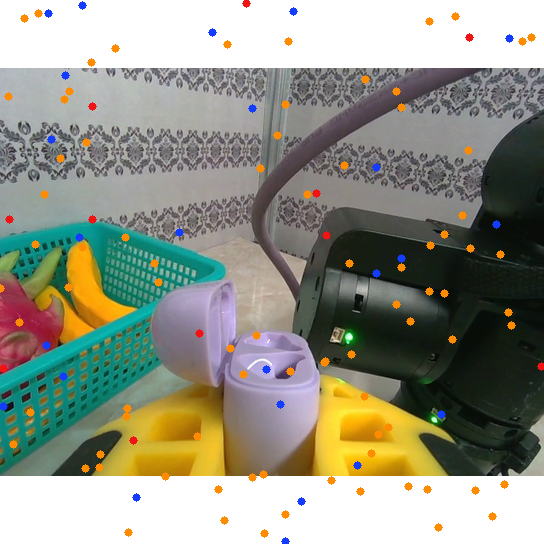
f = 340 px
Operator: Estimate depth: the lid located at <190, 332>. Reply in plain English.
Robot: The camera is 6.4 cm from the lid located at <190, 332>.
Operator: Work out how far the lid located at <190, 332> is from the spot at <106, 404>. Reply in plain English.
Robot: Estimated: 31.4 cm.
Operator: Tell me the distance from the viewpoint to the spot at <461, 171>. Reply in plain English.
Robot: 57.4 cm.
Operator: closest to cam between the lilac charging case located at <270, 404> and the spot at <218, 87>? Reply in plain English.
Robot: The closer one is the lilac charging case located at <270, 404>.
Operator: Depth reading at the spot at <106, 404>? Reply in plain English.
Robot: Its depth is about 32.1 cm.
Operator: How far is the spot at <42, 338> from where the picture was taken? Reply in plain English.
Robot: Its depth is about 29.2 cm.
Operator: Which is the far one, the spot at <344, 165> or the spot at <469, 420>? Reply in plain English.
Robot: The spot at <344, 165>.
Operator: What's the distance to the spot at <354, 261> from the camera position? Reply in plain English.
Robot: It's 12.6 cm away.
